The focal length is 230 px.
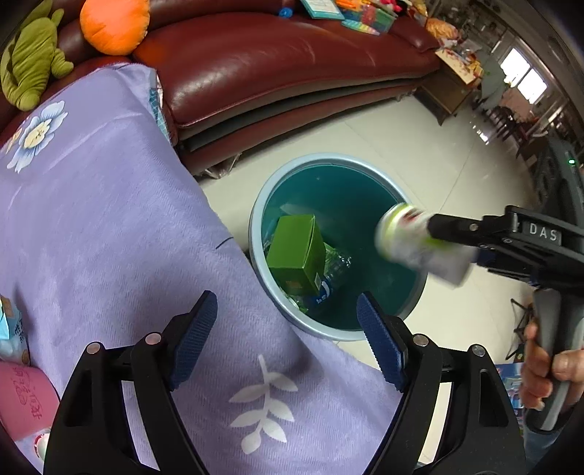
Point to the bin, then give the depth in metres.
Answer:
(256,234), 0.220 metres

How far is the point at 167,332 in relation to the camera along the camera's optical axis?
74 millimetres

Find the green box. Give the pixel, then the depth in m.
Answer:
(296, 249), 0.314 m

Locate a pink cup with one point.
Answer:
(22, 395)

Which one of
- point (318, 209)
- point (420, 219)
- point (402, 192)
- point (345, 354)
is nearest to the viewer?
point (420, 219)

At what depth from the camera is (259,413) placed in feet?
0.370

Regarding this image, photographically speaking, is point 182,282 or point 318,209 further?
point 318,209

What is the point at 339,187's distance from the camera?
0.331 meters

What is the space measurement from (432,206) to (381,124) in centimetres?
53.3

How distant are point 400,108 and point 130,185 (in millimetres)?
1629

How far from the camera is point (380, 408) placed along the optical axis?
0.523ft

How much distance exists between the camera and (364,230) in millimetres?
375

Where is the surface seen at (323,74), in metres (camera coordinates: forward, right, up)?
(0.500, 0.108, 0.455)

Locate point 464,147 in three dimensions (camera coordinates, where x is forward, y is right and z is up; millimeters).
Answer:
(1299, 1475, 745)

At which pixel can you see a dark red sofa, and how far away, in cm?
[274,62], 40.3 cm

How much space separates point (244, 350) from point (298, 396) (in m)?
0.050

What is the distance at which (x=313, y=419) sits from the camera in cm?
11.8

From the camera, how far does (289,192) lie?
0.301 m

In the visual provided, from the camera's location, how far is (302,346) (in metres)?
0.147

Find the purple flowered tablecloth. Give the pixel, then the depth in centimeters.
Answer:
[110, 219], 13.5 centimeters

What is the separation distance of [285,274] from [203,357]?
0.207 meters

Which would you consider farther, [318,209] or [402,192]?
[318,209]

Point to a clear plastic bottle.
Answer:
(332,278)
